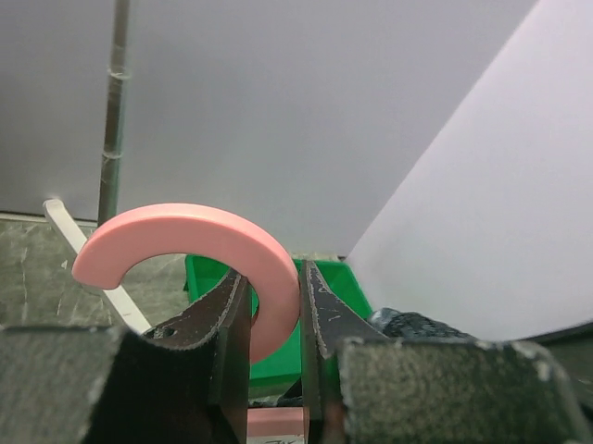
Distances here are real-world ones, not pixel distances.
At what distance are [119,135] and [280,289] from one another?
409 millimetres

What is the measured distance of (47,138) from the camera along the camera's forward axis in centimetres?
57.8

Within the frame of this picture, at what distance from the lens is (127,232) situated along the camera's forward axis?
109 millimetres

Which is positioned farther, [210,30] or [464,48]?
[464,48]

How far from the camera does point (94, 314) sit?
55.7cm

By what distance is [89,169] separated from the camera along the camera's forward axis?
2.075 feet

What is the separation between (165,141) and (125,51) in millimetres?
264

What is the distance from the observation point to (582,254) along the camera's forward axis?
53.0 cm

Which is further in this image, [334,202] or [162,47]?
[334,202]

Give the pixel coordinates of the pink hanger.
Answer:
[185,225]

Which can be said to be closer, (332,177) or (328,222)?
(332,177)

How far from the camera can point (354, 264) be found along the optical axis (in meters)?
0.958

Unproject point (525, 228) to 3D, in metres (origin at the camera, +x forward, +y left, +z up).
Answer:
(0.601, -0.386, -0.008)

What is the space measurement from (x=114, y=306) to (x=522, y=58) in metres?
0.809

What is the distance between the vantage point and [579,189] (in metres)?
0.543

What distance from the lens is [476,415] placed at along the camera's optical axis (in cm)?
2.9

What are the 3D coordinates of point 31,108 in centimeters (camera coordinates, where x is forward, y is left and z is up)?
(54.2, 39.8, 17.5)

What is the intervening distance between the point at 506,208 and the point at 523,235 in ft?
0.184
